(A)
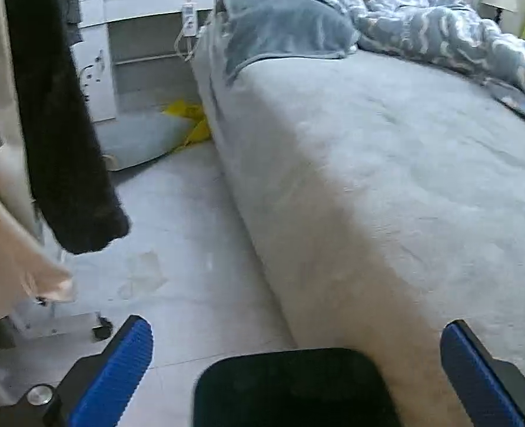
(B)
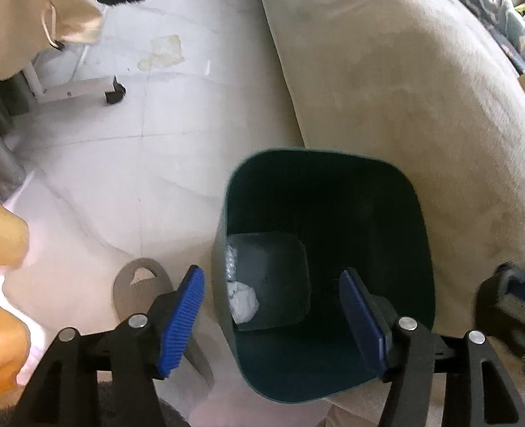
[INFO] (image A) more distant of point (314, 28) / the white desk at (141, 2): the white desk at (141, 2)
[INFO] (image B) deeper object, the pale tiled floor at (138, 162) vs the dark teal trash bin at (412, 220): the pale tiled floor
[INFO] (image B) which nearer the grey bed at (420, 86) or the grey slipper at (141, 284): the grey bed
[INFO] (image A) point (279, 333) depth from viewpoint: 750 mm
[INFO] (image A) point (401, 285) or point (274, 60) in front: point (401, 285)
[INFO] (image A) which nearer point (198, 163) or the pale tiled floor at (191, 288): the pale tiled floor at (191, 288)
